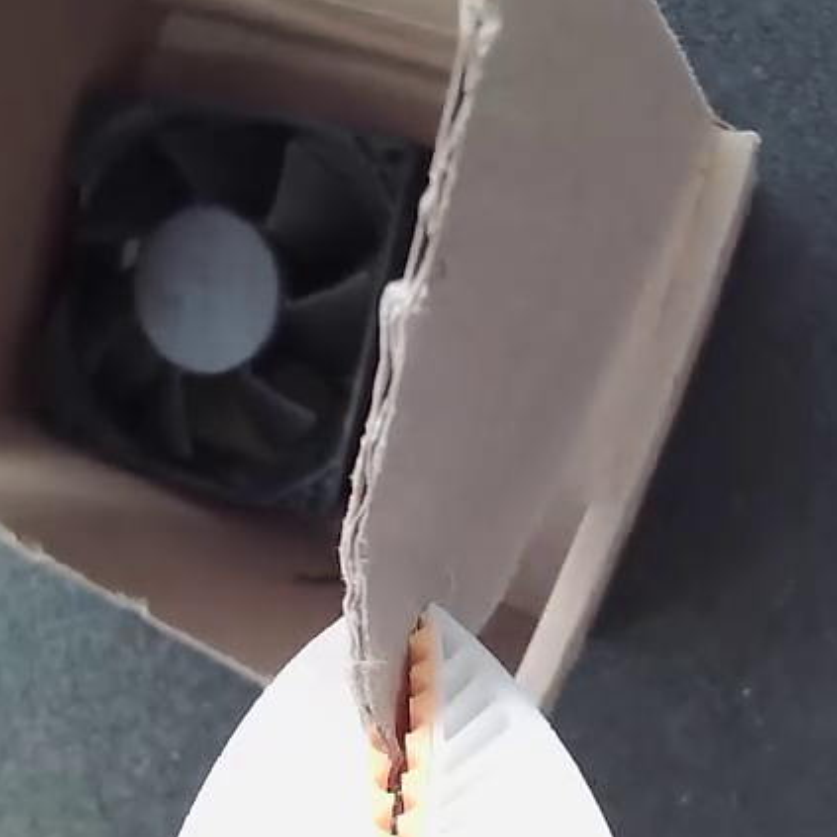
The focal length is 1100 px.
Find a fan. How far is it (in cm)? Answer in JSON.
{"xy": [234, 244], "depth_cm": 25.6}
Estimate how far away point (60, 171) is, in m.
0.277
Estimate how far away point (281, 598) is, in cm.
24.1
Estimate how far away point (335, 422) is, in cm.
26.7
